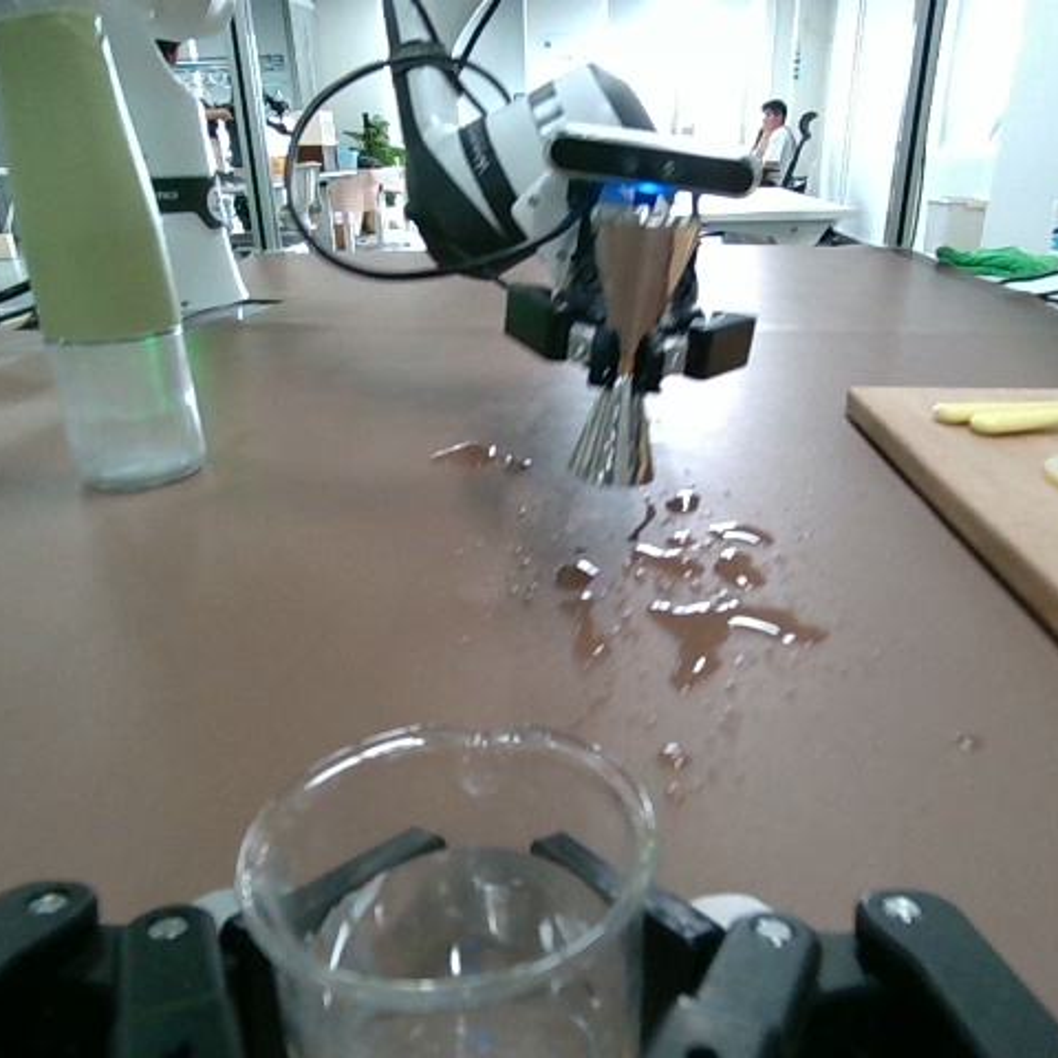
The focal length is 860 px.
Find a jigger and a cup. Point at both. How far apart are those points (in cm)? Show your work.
Jigger: at (642, 247), depth: about 35.6 cm
Cup: at (466, 946), depth: about 13.1 cm
Difference in the image plane: about 18.9 cm
Depth difference = 35.6 - 13.1 = 22.5 cm
Total distance = sqrt(difference in the image plane^2 + depth difference^2) = sqrt(18.9^2 + 22.5^2) = 29.4 cm
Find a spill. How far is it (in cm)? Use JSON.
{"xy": [699, 627], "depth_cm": 33.3}
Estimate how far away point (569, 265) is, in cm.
43.4
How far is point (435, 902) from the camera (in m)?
0.134
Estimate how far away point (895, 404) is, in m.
0.546
